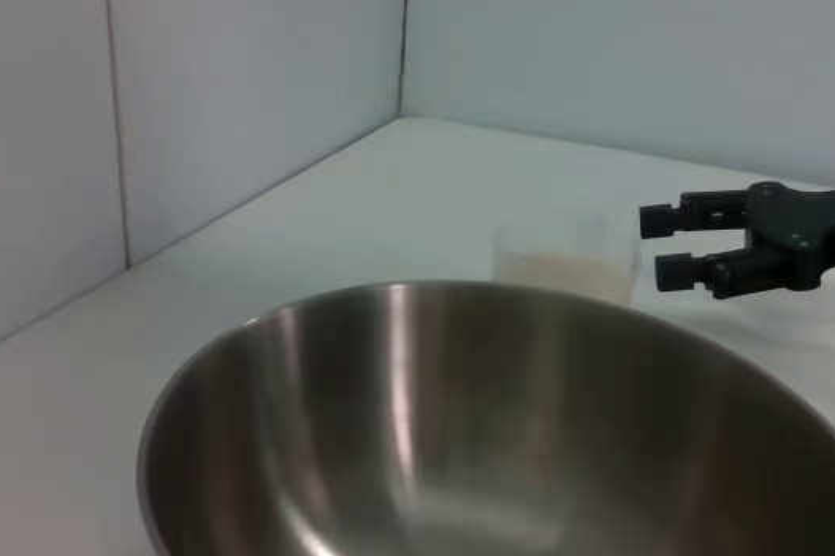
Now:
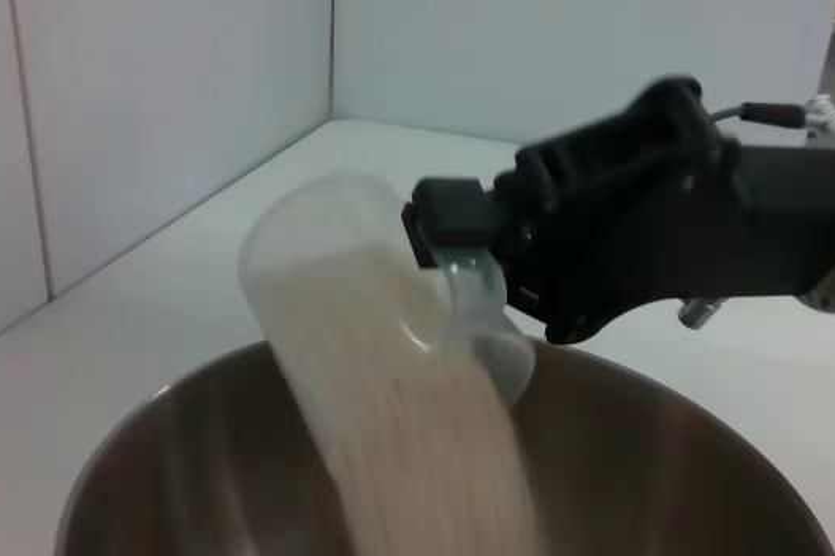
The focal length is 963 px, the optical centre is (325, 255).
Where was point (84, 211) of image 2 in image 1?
[163, 185]
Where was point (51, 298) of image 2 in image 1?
[129, 266]
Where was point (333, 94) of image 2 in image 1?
[401, 93]
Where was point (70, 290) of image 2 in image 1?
[147, 260]
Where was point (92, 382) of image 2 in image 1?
[167, 339]
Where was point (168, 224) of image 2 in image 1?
[240, 206]
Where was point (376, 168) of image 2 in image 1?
[441, 163]
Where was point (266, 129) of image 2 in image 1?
[336, 122]
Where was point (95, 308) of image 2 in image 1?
[171, 276]
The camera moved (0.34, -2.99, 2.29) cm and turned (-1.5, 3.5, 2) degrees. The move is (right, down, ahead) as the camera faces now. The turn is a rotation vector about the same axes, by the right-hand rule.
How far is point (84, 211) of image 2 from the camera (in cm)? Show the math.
Match in image 1: (163, 185)
Lens distortion: small
Without the rotation = (163, 185) rotated by (1.5, -3.5, -2) degrees = (99, 165)
Parallax in y = 165 - 211 = -46 px
Pixels from centre = 165 - 255 = -90 px
Depth = (focal length · move down - pixels from centre · move ahead) / parallax = (963 · (-2.99) - (-90) · 2.29) / (-46) = (-2879.37 - (-206.1)) / (-46) = -2673.27 / (-46) = 58.1 cm
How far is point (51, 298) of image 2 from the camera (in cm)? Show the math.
Match in image 1: (129, 266)
Lens distortion: small
Without the rotation = (129, 266) rotated by (1.5, -3.5, -2) degrees = (67, 249)
Parallax in y = 249 - 298 = -49 px
Pixels from centre = 249 - 255 = -6 px
Depth = (focal length · move down - pixels from centre · move ahead) / parallax = (963 · (-2.99) - (-6) · 2.29) / (-49) = (-2879.37 - (-13.74)) / (-49) = -2865.63 / (-49) = 58.5 cm
